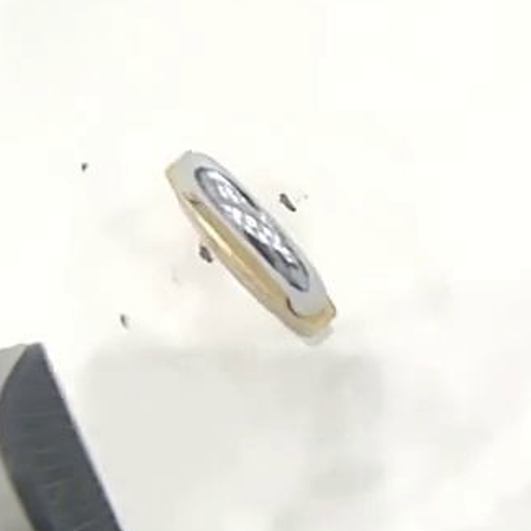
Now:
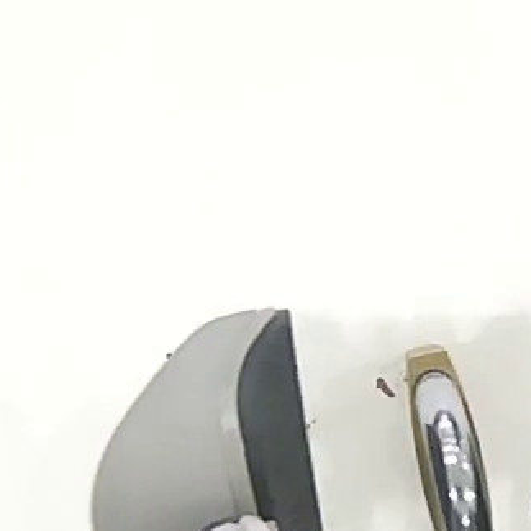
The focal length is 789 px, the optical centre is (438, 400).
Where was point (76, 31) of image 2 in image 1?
out of view
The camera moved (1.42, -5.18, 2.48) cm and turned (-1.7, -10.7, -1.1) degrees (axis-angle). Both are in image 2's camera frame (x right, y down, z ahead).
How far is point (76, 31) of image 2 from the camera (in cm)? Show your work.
Same point in image 1: out of view, so can't triangulate
Estimated depth ≈ 16.1 cm
